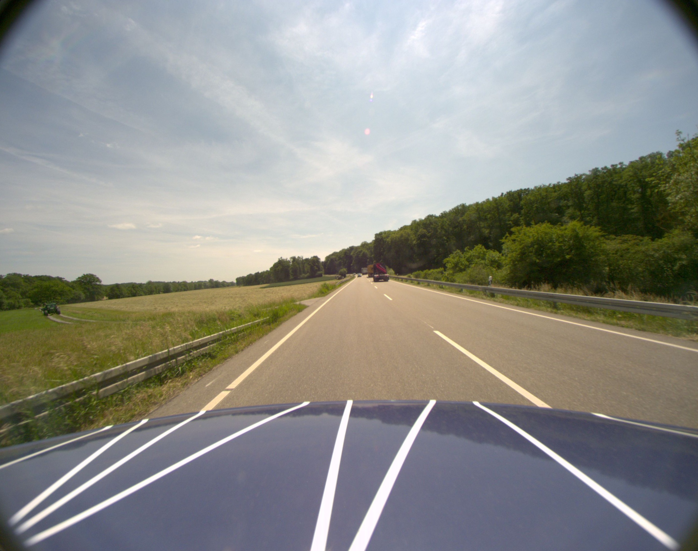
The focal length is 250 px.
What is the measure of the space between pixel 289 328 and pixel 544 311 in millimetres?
9067

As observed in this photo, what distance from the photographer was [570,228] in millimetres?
18749

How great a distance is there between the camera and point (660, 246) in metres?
16.8

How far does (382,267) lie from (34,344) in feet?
133

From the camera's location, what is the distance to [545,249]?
65.8 ft

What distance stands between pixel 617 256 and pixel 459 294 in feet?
43.0

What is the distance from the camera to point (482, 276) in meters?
23.9

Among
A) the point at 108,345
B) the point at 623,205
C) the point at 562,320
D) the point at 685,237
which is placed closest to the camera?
the point at 562,320

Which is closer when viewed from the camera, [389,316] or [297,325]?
[297,325]

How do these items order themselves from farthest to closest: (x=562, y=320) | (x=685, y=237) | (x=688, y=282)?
(x=685, y=237) > (x=688, y=282) > (x=562, y=320)

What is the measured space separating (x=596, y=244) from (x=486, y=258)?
15.3 m

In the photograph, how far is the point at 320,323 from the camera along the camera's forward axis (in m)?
8.65

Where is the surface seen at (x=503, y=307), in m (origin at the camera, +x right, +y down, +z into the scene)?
(6.72, 1.28, 10.72)

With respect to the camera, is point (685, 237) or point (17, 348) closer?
point (17, 348)

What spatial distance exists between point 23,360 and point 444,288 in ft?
92.0

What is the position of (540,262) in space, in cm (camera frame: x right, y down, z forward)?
(1427, -118, 1842)

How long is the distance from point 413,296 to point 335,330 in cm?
1024

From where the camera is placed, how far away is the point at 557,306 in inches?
348

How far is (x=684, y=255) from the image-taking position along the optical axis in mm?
17945

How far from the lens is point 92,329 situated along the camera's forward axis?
78.1ft

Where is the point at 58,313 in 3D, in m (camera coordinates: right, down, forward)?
(-67.78, 8.09, 56.99)

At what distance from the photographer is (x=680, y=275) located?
18407 mm
